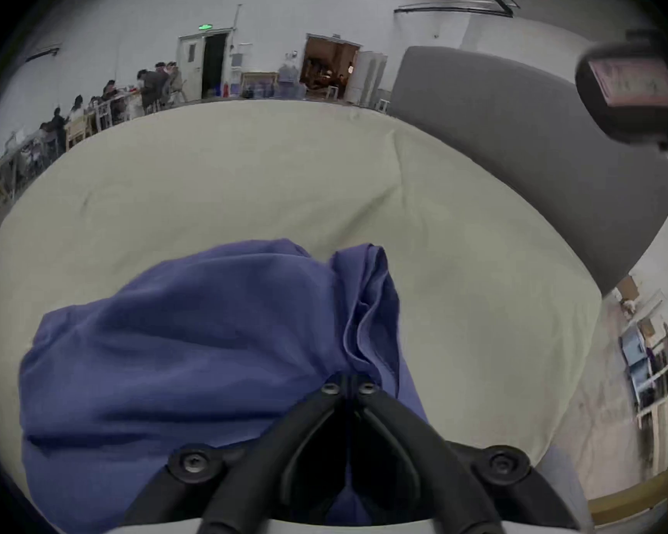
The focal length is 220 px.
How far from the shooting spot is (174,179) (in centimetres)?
25.3

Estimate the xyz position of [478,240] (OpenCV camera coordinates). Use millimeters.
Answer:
(210, -42, 274)

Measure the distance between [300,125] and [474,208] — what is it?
0.483m

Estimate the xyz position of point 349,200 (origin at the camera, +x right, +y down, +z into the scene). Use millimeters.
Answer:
(19, -85, 271)

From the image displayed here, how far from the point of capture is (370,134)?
0.576 metres

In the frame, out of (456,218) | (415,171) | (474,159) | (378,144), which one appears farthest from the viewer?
(474,159)

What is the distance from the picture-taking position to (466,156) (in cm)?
73.1

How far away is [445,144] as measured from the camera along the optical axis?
797 millimetres

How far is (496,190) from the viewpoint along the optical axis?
505mm

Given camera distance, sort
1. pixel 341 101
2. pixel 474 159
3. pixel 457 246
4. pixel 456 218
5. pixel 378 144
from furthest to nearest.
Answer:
pixel 341 101, pixel 474 159, pixel 378 144, pixel 456 218, pixel 457 246

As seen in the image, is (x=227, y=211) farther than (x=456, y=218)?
No

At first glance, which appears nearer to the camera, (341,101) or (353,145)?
(353,145)

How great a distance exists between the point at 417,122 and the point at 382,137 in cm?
59.8

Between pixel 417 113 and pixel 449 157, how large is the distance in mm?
556

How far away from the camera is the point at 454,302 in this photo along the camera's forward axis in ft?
0.605

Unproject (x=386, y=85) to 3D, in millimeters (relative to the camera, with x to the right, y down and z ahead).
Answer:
(1541, -5779, 5280)

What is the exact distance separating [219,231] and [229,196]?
0.221 ft

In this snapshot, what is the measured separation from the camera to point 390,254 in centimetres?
21.3

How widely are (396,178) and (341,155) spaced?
11.6 centimetres

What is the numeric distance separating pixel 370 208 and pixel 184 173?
0.282 meters

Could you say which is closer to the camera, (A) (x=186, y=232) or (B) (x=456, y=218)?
(A) (x=186, y=232)

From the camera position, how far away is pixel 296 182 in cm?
28.3

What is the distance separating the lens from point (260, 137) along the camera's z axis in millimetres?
406
